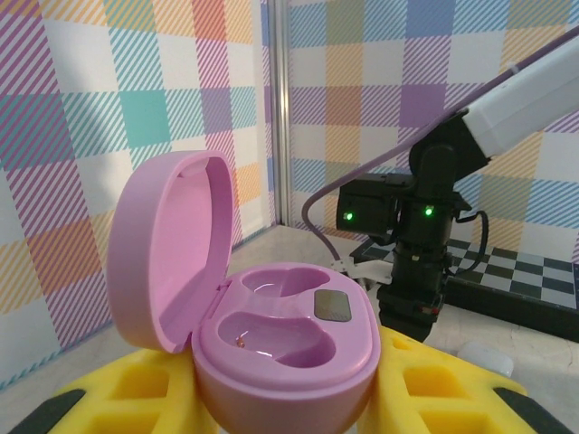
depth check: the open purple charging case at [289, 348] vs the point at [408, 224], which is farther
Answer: point at [408, 224]
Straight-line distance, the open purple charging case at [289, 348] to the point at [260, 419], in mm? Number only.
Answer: 17
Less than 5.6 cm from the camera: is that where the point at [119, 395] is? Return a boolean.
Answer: False
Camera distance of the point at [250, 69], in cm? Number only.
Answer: 79
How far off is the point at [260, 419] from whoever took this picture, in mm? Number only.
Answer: 68
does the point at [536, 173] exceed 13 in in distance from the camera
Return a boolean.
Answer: True
